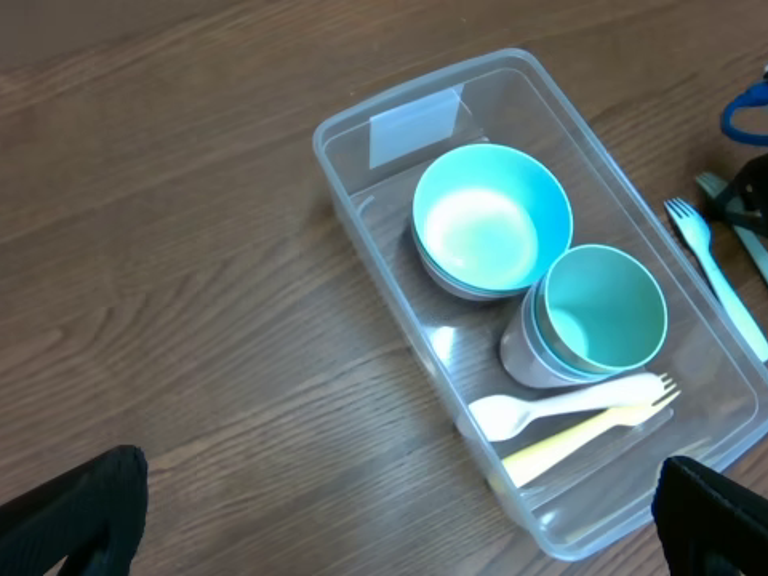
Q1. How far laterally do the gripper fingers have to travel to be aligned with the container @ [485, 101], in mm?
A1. 67 millimeters right

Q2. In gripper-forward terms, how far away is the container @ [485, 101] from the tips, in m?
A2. 0.379 meters

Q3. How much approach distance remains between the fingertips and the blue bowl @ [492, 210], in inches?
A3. 13.8 inches

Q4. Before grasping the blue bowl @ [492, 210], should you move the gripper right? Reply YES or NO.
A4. YES

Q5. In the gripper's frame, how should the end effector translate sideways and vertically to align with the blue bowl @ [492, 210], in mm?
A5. 74 millimeters right, 61 millimeters down

